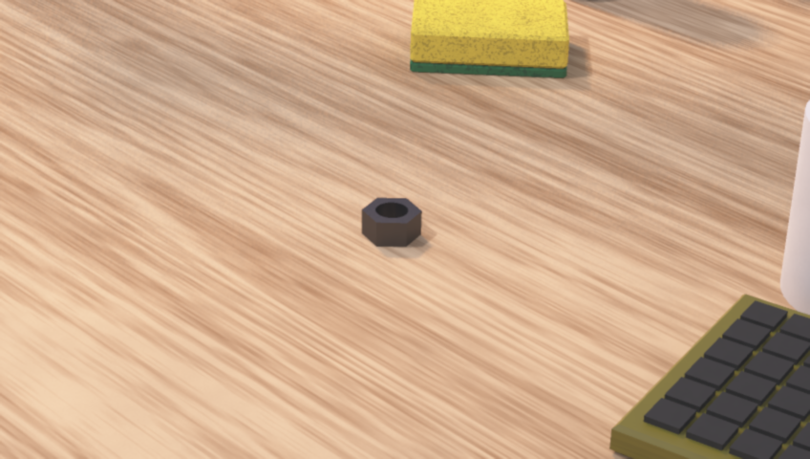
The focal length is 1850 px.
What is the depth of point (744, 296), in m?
0.846
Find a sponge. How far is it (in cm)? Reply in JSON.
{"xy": [490, 37], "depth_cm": 107.3}
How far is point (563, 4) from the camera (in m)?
1.115
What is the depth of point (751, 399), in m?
0.770
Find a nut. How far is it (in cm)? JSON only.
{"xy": [392, 222], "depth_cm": 89.9}
